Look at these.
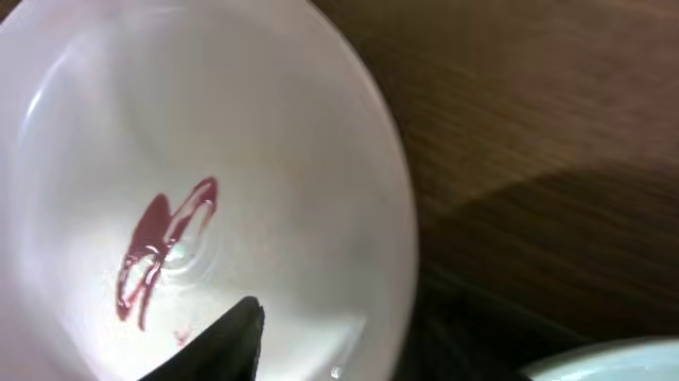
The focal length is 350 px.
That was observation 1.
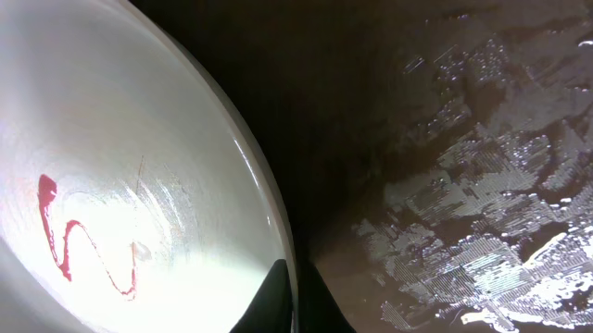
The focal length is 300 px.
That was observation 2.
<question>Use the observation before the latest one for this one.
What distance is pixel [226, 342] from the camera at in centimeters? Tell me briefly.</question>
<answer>Depth: 7.0 cm.</answer>
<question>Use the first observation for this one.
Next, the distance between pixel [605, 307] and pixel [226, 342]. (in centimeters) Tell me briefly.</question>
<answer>Straight line: 11.1 cm.</answer>
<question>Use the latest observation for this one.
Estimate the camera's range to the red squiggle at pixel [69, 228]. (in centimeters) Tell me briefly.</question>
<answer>Close to 13.7 cm.</answer>
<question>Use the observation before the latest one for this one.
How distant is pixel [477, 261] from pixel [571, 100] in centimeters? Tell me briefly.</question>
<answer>Looks like 6.1 cm.</answer>
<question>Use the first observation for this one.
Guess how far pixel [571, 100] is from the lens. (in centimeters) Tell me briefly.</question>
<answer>About 11.2 cm.</answer>
